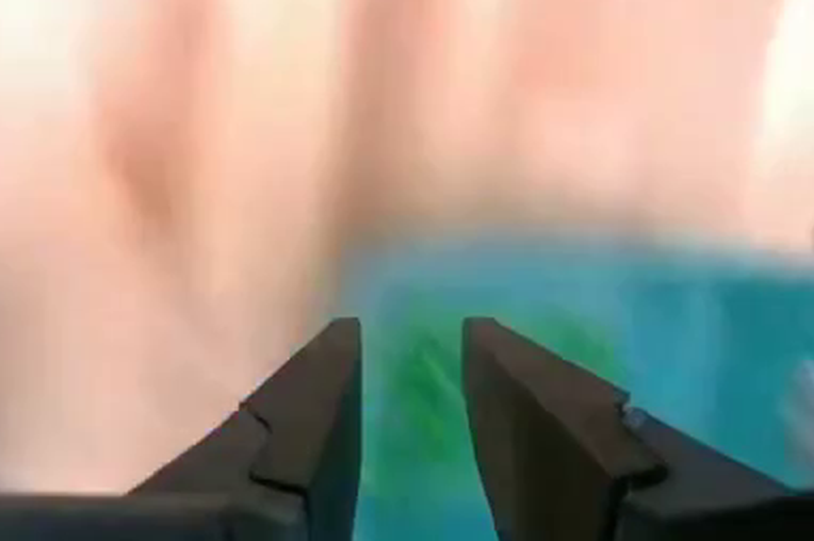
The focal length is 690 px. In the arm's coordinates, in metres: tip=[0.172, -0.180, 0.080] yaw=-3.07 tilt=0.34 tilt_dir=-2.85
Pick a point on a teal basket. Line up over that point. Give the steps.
Teal basket: pixel (759, 350)
Where the gripper would land: (279, 224)
Gap right in the picture: about 0.144 m
Gap up in the picture: about -0.045 m
Picture right, in the arm's axes = (cos(yaw), sin(yaw)) = (cos(-3.07), sin(-3.07)) = (-0.997, -0.072)
Picture up, in the arm's axes = (-sin(yaw), cos(yaw)) = (0.072, -0.997)
Move = gap right * picture right + gap up * picture up = 0.144 * (-0.997, -0.072) + (-0.045) * (0.072, -0.997) = (-0.147, 0.034) m
New position = tip + move = (0.172, -0.180) + (-0.147, 0.034) = (0.025, -0.146) m
Length of the move = sqrt((-0.147)^2 + 0.034^2) = 0.151 m
Already lined up (within 0.02 m)? 0.151 >= 0.02, so no
